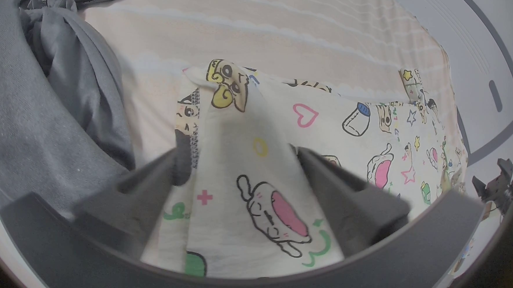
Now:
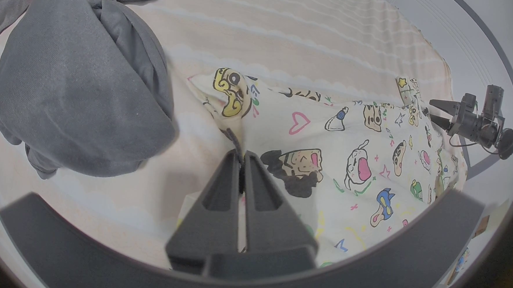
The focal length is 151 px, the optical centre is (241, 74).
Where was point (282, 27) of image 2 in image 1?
[273, 19]
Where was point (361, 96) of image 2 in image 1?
[368, 97]
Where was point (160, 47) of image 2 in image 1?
[114, 61]
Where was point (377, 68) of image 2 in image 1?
[379, 60]
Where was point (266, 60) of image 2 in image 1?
[256, 63]
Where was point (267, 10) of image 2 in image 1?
[255, 0]
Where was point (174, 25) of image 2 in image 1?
[141, 27]
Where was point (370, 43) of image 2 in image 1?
[368, 32]
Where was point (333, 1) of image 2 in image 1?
out of view
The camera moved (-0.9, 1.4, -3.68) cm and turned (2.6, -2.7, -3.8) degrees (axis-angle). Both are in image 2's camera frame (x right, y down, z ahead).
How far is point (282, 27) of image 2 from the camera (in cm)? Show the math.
Same point in image 1: (273, 19)
Lens distortion: small
With the camera's turn undone = (273, 19) rotated by (-2.6, 2.7, 3.8) degrees = (283, 29)
Shift in y = 29 - 27 = 2 px, too small to triangulate
Estimated depth ≈ 23.9 cm
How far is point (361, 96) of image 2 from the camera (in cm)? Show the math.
Same point in image 1: (368, 97)
Lens distortion: too large to triangulate
Estimated depth ≈ 18.4 cm
